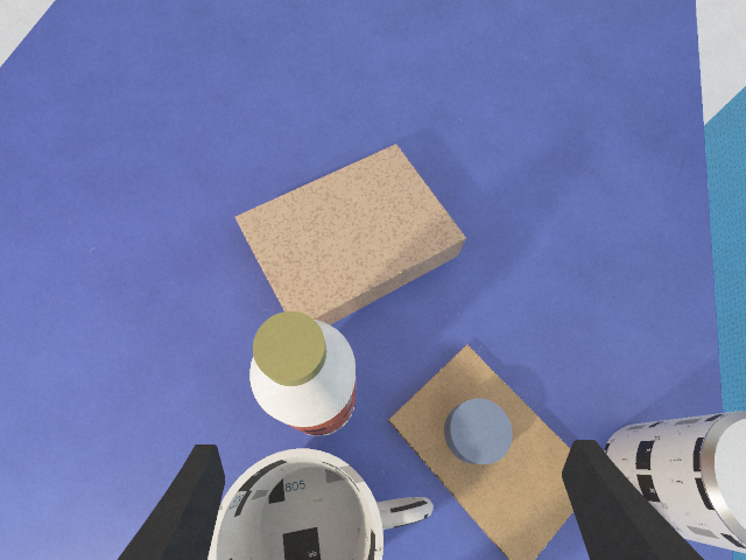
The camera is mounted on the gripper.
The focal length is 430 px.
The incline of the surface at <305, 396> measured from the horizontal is 67 deg.
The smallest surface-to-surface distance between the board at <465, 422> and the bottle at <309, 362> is 1.1 inches.
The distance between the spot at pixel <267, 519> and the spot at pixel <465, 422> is 6.1 inches.
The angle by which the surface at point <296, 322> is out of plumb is 90 deg.
